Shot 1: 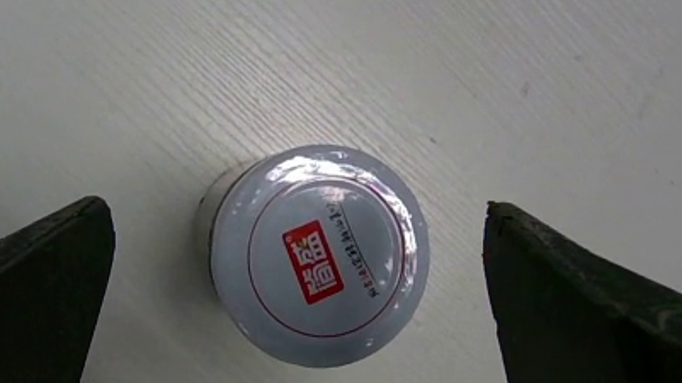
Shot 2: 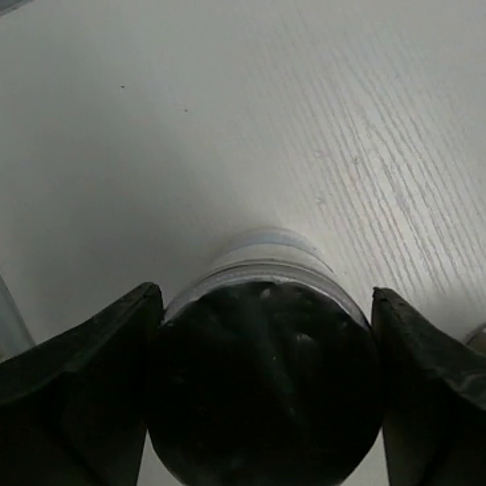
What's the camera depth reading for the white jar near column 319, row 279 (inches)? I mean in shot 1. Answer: 7.1 inches
